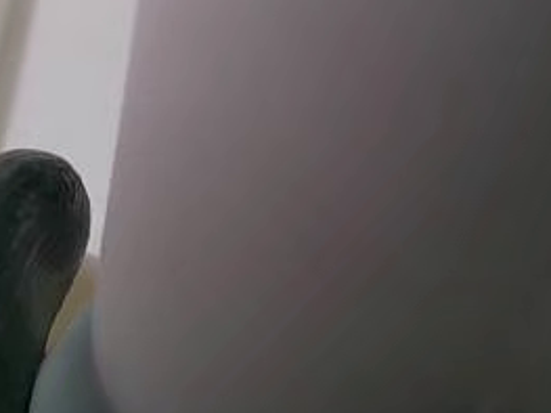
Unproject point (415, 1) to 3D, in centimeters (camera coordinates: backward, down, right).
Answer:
(-4.9, -1.2, 0.8)

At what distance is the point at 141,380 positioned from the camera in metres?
0.062

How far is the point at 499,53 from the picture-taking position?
0.163 ft

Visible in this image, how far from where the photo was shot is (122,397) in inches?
2.53

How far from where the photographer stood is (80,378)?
68 mm

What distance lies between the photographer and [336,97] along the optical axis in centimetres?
5.4

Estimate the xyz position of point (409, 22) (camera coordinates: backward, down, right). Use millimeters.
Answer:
(-50, -11, 8)

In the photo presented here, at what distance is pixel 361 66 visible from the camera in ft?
0.171

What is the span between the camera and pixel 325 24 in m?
0.052

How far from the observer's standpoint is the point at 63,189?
0.275 ft

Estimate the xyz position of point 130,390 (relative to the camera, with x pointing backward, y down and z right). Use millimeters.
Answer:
(-63, 13, -11)

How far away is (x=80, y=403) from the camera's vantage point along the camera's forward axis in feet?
0.218
